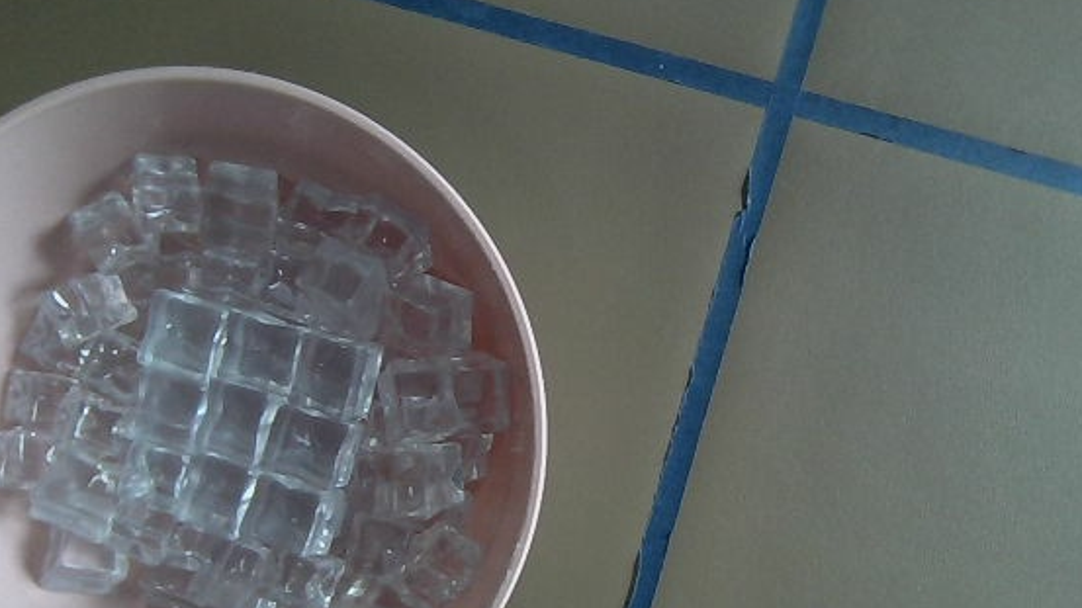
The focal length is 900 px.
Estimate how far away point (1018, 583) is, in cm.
33.9
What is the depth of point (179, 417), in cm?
29.4
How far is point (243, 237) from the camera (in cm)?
29.3
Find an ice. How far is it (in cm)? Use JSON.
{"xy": [77, 565], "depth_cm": 30.1}
